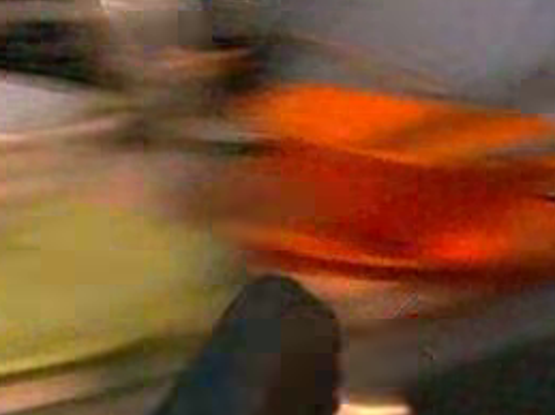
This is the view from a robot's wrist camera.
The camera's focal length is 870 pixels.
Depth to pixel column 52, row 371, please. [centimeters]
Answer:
27.3
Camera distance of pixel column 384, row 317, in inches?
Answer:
13.7
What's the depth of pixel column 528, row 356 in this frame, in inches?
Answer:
13.4
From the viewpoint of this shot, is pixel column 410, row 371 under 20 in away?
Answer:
yes
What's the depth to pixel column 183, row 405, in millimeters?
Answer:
74
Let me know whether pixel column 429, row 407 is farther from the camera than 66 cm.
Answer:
no
